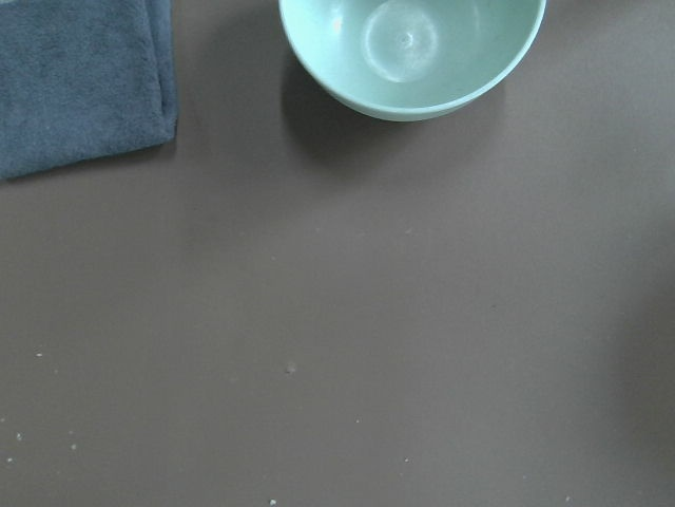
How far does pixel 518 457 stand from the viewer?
10.92 inches

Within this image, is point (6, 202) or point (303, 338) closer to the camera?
point (303, 338)

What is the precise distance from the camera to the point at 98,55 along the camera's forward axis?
0.305 metres

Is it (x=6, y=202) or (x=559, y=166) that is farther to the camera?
(x=6, y=202)

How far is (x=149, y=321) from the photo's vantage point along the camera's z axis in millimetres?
299

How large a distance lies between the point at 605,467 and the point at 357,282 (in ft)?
0.572

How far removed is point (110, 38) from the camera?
12.01 inches

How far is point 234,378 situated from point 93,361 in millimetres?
89

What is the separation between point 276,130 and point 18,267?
18.5 cm

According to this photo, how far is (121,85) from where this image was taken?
0.986ft

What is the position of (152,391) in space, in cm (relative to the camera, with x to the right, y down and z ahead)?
(-11.3, 8.4, 29.5)

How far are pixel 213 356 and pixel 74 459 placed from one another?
0.106 meters

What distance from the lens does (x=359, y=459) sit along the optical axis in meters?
0.283

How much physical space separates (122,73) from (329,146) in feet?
0.446

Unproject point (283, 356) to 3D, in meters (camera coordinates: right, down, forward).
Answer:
(-0.033, 0.062, 0.291)

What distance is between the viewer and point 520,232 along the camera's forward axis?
0.944 ft

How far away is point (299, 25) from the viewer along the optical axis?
0.260m

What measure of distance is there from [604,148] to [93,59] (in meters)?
0.317

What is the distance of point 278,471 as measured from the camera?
11.25 inches

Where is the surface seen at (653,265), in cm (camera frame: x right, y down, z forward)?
(18.2, 0.8, 28.1)

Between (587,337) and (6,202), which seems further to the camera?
(6,202)
